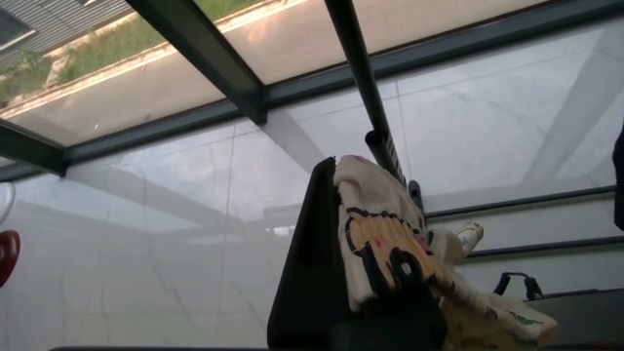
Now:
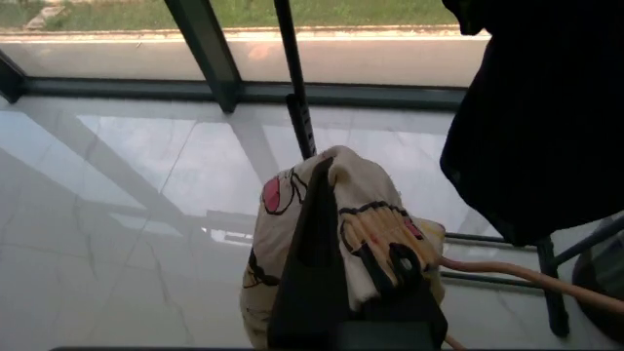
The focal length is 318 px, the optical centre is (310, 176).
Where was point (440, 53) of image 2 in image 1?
out of view
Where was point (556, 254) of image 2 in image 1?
out of view
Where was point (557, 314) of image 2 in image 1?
out of view
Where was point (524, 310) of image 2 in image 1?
out of view
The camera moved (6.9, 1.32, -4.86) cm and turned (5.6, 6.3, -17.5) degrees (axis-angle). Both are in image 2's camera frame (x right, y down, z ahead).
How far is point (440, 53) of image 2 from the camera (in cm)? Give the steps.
Match in image 1: out of view, so can't triangulate
Depth: about 94.9 cm
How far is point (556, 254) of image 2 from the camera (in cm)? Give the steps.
Match in image 1: out of view, so can't triangulate
Depth: about 77.7 cm
